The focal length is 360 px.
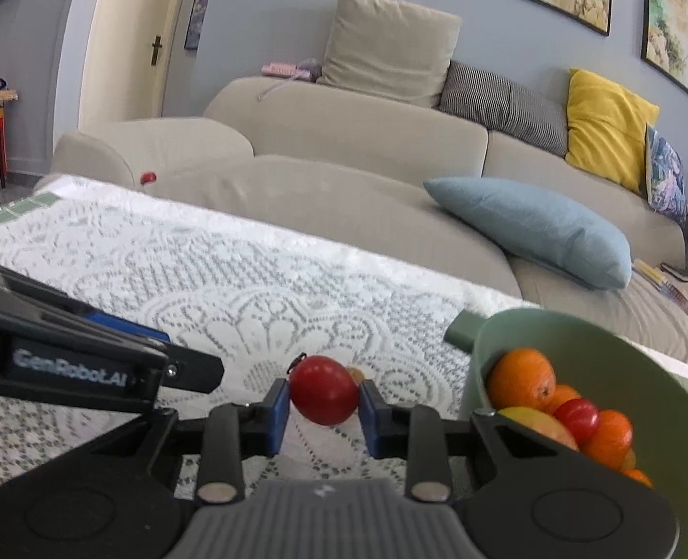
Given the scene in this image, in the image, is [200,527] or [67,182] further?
[67,182]

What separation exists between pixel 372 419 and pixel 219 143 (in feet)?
3.43

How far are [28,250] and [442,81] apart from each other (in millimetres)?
1292

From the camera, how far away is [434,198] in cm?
72.5

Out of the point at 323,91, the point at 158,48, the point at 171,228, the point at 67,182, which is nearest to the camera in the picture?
the point at 171,228

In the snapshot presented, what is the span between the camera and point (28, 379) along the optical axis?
0.191 feet

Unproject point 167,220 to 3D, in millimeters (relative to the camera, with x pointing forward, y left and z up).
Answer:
(440, 233, 82)

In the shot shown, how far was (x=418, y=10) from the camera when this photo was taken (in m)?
1.03

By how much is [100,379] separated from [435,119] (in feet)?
4.05

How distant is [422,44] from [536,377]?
1270 millimetres

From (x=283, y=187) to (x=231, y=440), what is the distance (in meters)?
0.64

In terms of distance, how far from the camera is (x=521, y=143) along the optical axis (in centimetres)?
108.7

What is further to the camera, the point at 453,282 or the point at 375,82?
the point at 375,82

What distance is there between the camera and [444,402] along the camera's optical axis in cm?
24.1

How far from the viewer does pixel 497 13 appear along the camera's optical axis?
1.04m

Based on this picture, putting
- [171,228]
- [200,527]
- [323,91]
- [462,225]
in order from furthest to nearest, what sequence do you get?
[323,91], [462,225], [171,228], [200,527]

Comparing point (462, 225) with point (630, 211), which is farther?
point (630, 211)

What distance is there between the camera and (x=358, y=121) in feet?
3.69

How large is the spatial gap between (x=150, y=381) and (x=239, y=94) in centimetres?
132.0

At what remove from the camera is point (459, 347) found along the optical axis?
163 millimetres

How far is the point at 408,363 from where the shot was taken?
27.6cm

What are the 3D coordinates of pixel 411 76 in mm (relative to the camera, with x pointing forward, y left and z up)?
(1119, -240, 713)

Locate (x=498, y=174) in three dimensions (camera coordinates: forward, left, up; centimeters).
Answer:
(109.0, -50.8, 34.8)
